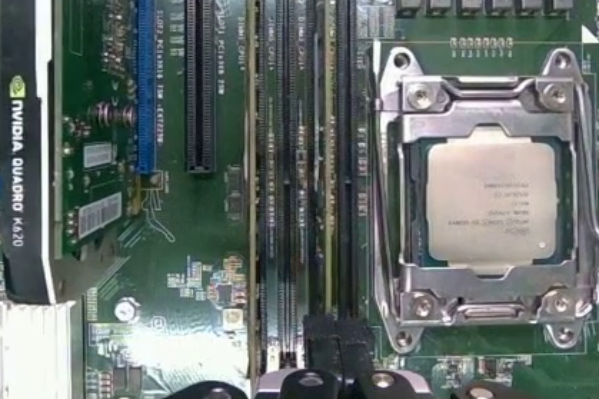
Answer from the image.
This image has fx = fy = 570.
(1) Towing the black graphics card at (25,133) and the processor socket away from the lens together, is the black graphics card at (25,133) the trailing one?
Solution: yes
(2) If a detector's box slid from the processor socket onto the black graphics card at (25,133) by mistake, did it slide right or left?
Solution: left
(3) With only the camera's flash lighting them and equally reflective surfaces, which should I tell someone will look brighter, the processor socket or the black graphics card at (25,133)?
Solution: the black graphics card
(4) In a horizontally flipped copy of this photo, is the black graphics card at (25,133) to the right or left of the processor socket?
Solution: right
